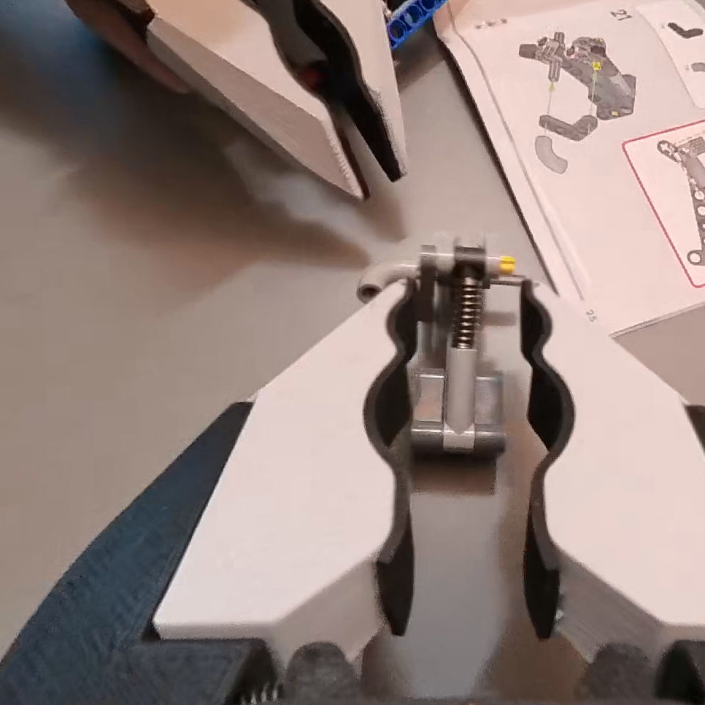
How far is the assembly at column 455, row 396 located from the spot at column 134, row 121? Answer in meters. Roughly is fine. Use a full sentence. Going straight from the assembly at column 455, row 396 to the spot at column 134, row 121 covers 0.16 meters.
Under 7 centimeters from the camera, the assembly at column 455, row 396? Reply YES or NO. NO
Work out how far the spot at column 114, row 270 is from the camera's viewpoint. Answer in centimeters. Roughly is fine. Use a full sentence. From the viewpoint of this photo, the spot at column 114, row 270 is 20 centimeters away.
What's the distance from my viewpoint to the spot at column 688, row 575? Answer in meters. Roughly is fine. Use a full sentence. From where the picture was taken, the spot at column 688, row 575 is about 0.06 meters away.
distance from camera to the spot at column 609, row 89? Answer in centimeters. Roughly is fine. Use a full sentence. From where the picture was taken, the spot at column 609, row 89 is about 20 centimeters away.
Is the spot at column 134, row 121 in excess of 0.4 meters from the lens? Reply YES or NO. NO
